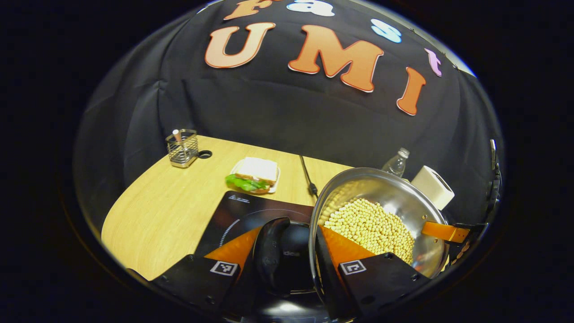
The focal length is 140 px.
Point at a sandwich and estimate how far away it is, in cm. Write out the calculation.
Pixel: (254, 177)
Opposite edges: (234, 171), (277, 179)
Span in pixels = √((277 - 234)² + (179 - 171)²) = 44 px
Physical span ≈ 11.7 cm
Depth = focal length · physical span / span in pixels = 140 · 11.7 / 44 = 37.2 cm
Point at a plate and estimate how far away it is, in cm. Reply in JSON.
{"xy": [274, 187], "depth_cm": 38.4}
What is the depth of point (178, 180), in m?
0.32
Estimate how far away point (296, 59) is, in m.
0.42
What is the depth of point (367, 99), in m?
0.50
